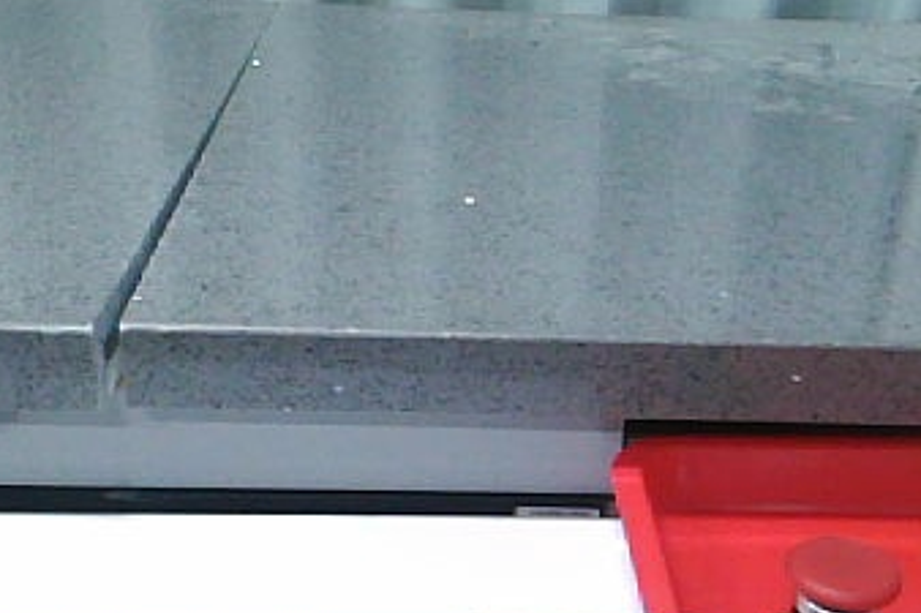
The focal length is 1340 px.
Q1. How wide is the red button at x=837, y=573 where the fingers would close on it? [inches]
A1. It measures about 1.5 inches.

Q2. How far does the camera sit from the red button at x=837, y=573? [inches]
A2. It's 17.9 inches away.

